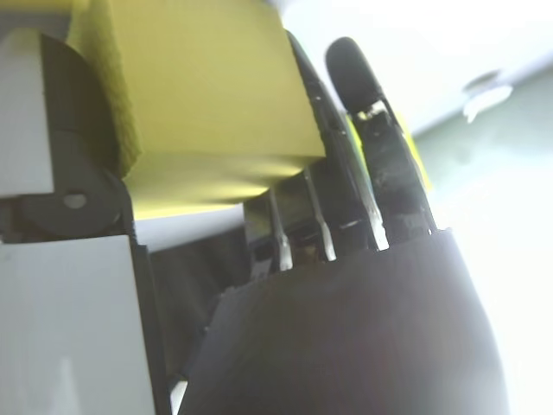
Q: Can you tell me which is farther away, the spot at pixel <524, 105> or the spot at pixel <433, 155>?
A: The spot at pixel <433, 155>
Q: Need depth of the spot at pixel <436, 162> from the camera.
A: 42.5 cm
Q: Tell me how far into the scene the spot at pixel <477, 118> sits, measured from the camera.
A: 37.0 cm
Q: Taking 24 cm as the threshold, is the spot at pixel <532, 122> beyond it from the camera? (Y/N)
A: Y
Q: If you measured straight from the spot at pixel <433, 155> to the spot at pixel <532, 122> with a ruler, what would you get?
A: 12.2 cm
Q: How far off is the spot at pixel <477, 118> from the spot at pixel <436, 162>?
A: 7.7 cm
